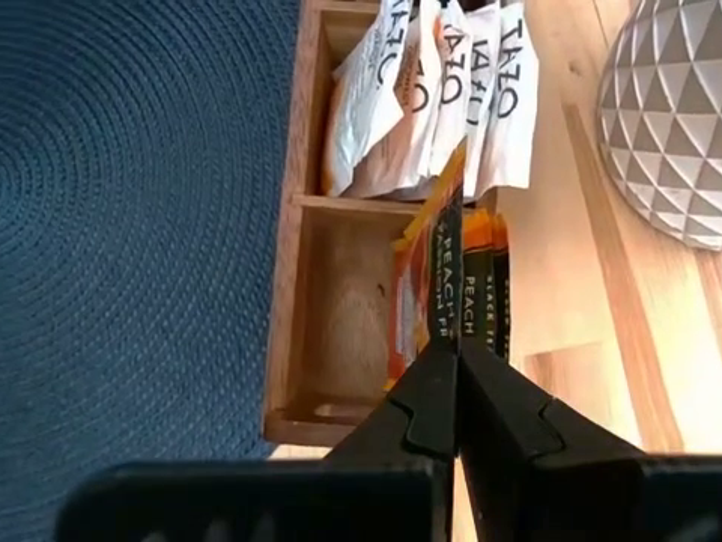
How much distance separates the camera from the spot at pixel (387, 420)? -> 6.6 cm.
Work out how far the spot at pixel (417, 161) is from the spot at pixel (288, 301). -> 6.7 cm.
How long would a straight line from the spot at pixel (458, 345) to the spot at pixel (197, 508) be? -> 6.9 cm.
